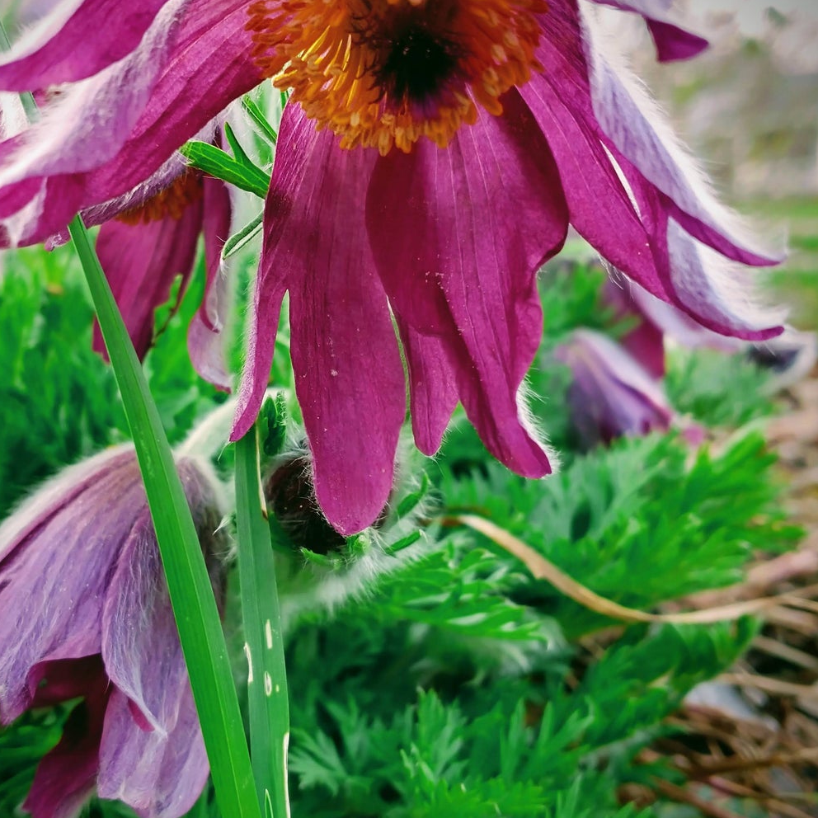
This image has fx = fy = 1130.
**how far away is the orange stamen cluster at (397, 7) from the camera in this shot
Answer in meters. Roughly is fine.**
0.10 meters.

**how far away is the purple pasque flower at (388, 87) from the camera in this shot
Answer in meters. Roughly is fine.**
0.10 meters.

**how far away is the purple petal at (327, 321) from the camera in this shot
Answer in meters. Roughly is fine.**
0.10 meters.

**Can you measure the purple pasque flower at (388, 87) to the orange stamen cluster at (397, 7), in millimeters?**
7 millimeters.

